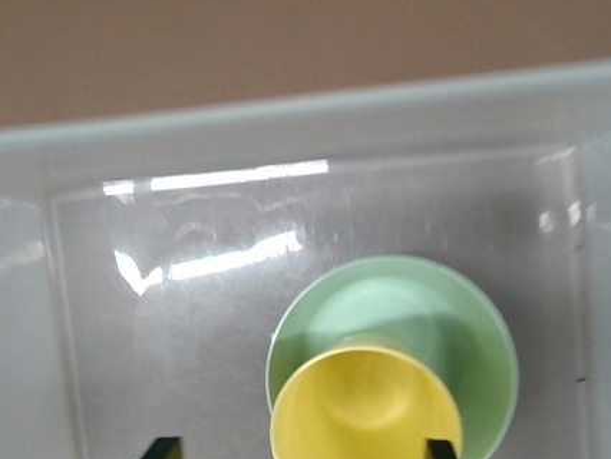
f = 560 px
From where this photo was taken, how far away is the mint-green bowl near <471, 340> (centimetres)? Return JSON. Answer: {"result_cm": 28.3}
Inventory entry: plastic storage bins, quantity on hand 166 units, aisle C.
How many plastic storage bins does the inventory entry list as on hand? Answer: The entry lists 166 units on hand.
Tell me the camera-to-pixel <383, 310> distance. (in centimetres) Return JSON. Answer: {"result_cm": 30.6}
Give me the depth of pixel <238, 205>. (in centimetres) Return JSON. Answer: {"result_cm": 31.5}
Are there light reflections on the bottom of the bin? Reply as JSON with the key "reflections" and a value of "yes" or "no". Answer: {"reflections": "yes"}
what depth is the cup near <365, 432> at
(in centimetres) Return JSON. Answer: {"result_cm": 28.8}
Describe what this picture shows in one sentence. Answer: A yellow cup sits tilted in a pale green bowl inside a light-coloured plastic bin, with dark gripper tips at the bottom edge.
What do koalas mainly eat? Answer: Koalas mainly eat eucalyptus leaves.
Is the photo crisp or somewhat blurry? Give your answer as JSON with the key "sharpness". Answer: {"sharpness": "somewhat blurry"}
